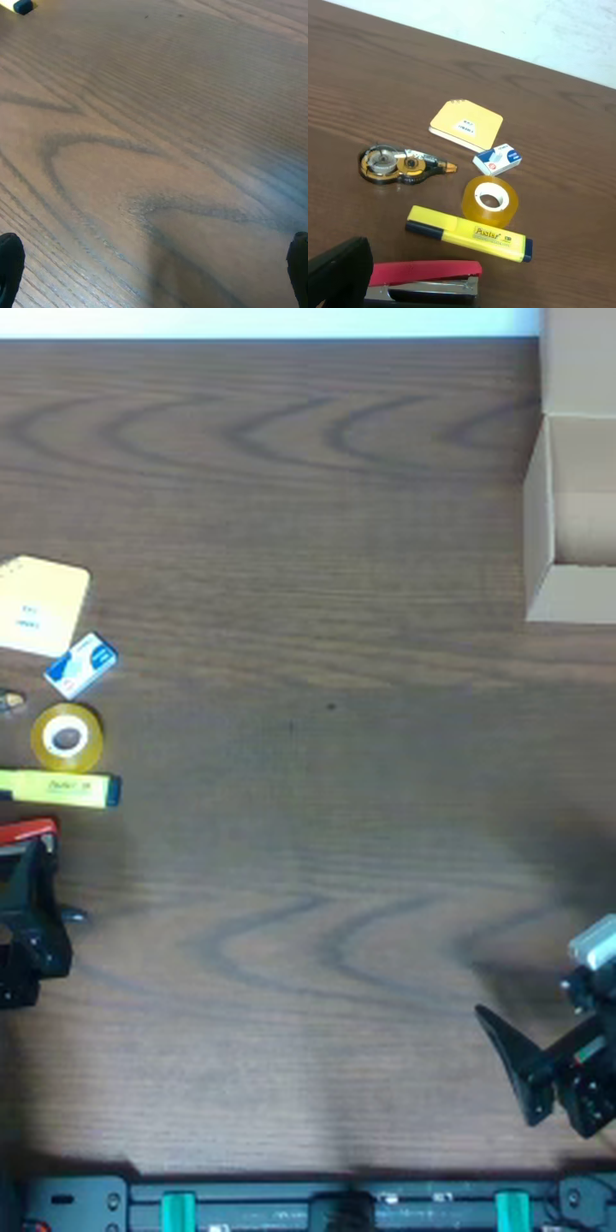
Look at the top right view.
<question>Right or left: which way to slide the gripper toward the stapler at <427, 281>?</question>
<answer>Left</answer>
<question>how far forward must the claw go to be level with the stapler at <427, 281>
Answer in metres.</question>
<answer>0.073 m</answer>
